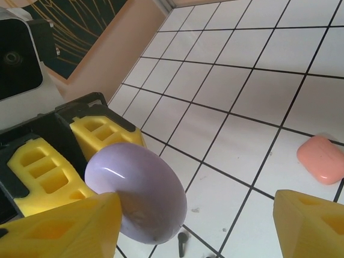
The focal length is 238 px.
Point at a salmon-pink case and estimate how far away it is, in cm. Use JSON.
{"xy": [324, 159], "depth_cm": 28.5}
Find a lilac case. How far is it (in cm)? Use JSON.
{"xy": [135, 192], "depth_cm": 8.6}
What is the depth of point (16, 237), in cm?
6.1
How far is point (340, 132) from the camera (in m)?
0.31
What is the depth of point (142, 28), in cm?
78.4
